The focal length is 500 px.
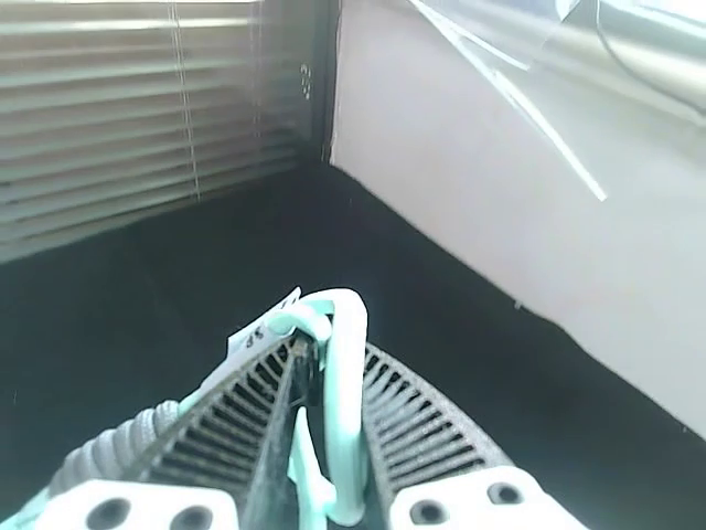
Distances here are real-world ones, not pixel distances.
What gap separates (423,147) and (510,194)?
0.146 metres

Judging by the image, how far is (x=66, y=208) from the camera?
1.939 feet

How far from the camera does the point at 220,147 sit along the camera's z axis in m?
0.674

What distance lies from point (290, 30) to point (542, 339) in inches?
19.35

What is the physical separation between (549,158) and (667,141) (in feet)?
0.362

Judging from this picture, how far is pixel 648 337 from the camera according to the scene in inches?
17.48

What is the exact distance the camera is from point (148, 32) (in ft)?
1.782

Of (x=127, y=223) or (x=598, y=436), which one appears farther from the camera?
(x=127, y=223)

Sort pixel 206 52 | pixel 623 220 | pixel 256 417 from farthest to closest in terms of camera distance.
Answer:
pixel 206 52, pixel 623 220, pixel 256 417

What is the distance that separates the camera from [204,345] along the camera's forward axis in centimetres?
49.9

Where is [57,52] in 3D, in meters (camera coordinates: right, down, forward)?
(-0.311, -0.214, 0.500)

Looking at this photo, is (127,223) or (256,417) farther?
(127,223)

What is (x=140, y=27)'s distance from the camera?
0.535 metres

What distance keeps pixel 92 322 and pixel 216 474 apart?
1.628ft

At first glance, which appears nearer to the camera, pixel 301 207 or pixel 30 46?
pixel 30 46

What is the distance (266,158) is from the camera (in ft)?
2.406

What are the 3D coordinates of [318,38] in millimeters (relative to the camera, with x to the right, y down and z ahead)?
(-65, -307, 675)

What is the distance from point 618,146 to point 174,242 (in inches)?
19.56

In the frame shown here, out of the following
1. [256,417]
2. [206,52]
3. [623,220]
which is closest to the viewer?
[256,417]

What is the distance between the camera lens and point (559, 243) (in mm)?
491

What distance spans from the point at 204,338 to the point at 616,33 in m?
0.451

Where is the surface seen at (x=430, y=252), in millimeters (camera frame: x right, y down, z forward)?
(85, -17, 652)

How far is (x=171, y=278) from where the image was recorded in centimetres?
57.0
